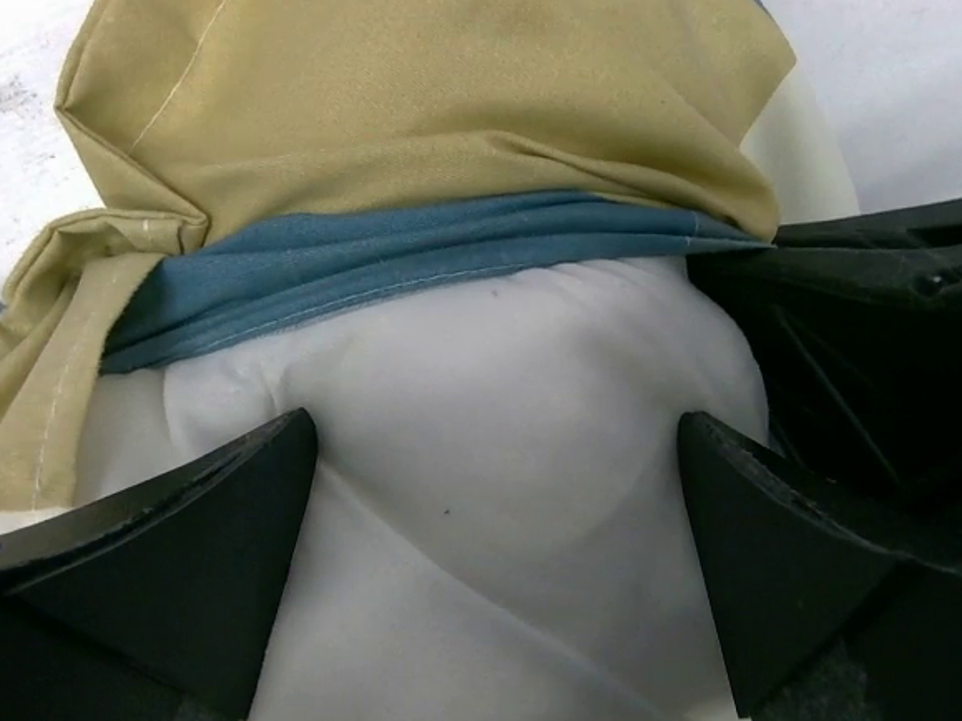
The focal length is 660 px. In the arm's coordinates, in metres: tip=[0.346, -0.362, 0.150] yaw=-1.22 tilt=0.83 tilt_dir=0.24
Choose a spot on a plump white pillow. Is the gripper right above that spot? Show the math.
Plump white pillow: at (507, 424)
Going straight down, the gripper lands at: (490, 423)
Gap right in the picture ≈ 0.003 m
Gap up in the picture ≈ 0.002 m
Picture right, in the arm's axes = (cos(yaw), sin(yaw)) = (cos(-1.22), sin(-1.22)) = (0.344, -0.939)
Picture up, in the arm's axes = (-sin(yaw), cos(yaw)) = (0.939, 0.344)
Move = gap right * picture right + gap up * picture up = 0.003 * (0.344, -0.939) + 0.002 * (0.939, 0.344) = (0.003, -0.002) m
Target = tip + move = (0.346, -0.362) + (0.003, -0.002) = (0.349, -0.364) m
Length of the move = sqrt(0.003^2 + (-0.002)^2) = 0.004 m
Lined up (within 0.02 m)? 0.004 < 0.02, so yes
